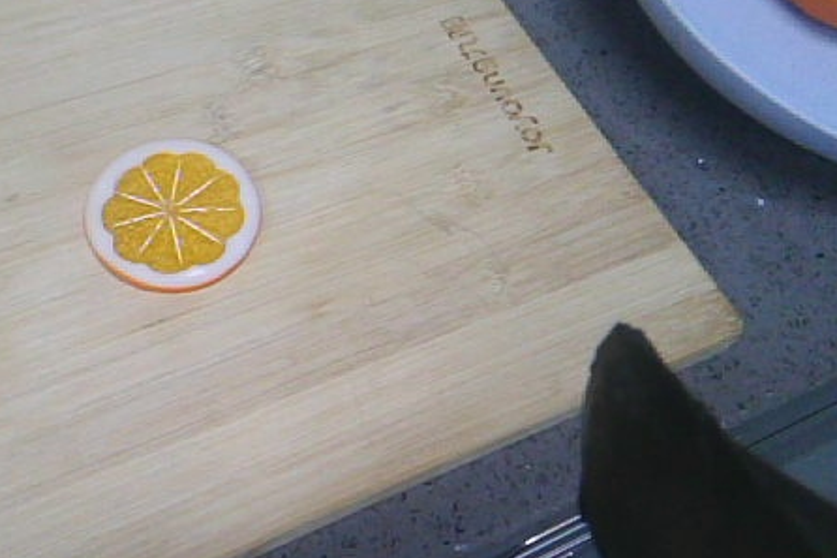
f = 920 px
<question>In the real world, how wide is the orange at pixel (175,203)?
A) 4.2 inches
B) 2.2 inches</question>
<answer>B</answer>
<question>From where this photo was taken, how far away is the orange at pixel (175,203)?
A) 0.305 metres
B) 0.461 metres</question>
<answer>A</answer>
